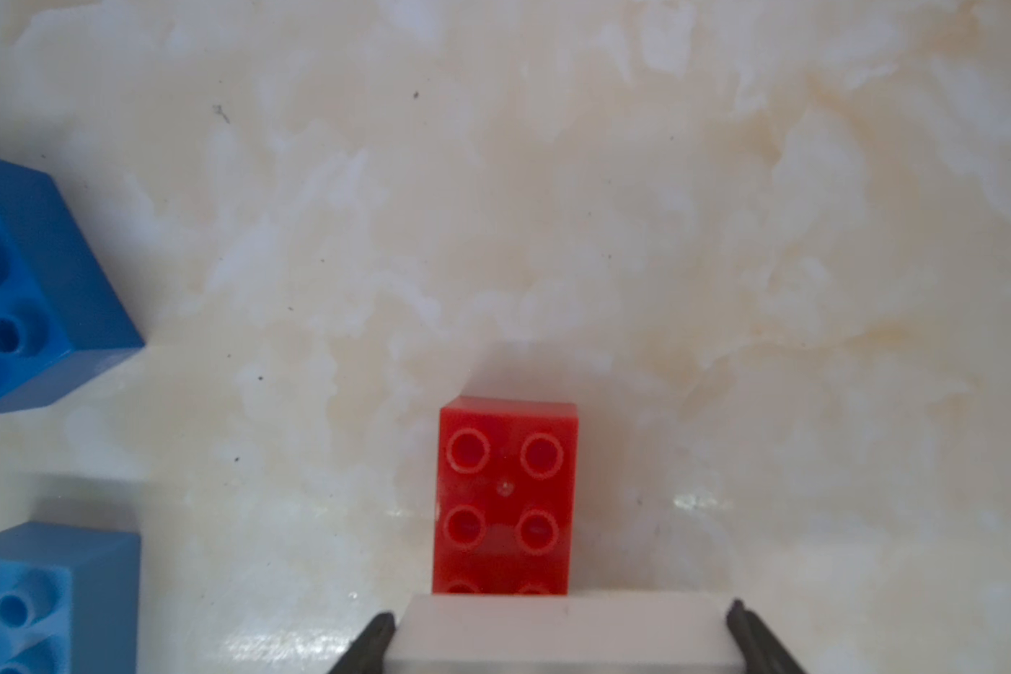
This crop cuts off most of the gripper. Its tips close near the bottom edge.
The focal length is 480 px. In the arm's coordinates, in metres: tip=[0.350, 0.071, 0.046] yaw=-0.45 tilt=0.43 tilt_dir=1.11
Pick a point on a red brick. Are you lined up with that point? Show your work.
Red brick: at (504, 496)
Where the gripper would land: (566, 651)
Offset right in the picture ~ -0.014 m
Offset up in the picture ~ 0.026 m
Picture right, in the arm's axes = (cos(yaw), sin(yaw)) = (cos(-0.45), sin(-0.45)) = (0.900, -0.435)
Picture up, in the arm's axes = (-sin(yaw), cos(yaw)) = (0.435, 0.900)
Move = offset right * picture right + offset up * picture up = -0.014 * (0.900, -0.435) + 0.026 * (0.435, 0.900) = (-0.001, 0.029) m
Target = tip + move = (0.350, 0.071) + (-0.001, 0.029) = (0.349, 0.100) m
Length of the move = sqrt((-0.001)**2 + 0.029**2) = 0.029 m
Lined up (within 0.02 m)? 0.029 >= 0.02, so no
